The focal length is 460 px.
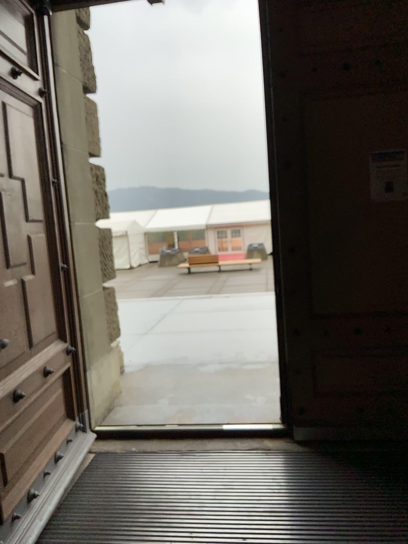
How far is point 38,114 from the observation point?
8.54 feet

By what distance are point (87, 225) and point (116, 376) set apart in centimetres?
145

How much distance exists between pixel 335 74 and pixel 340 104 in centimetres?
17

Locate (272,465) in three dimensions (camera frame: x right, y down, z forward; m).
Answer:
(0.39, 1.14, 2.66)

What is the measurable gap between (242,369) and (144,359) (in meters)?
1.15

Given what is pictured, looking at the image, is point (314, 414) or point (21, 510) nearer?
point (21, 510)

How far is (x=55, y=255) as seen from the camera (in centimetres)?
276

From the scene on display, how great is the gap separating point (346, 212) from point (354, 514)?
163 centimetres

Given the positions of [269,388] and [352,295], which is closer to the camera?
[352,295]

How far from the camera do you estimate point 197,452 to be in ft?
9.41

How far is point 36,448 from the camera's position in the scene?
2324mm

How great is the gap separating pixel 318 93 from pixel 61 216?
1.73 meters

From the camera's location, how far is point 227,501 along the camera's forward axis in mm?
2346

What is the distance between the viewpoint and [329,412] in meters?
2.91

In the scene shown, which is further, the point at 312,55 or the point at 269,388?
the point at 269,388

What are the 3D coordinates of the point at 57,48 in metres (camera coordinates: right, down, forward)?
(-0.94, -1.41, 2.90)

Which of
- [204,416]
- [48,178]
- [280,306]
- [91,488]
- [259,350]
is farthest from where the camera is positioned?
[259,350]

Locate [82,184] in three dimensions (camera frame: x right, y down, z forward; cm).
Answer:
(-87, -61, 324)

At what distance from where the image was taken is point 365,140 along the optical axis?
8.86 ft

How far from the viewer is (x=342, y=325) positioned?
284 cm

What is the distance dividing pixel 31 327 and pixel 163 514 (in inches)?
45.5

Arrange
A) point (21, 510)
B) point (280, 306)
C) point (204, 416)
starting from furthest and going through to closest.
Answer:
point (204, 416)
point (280, 306)
point (21, 510)

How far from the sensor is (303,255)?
9.30 feet
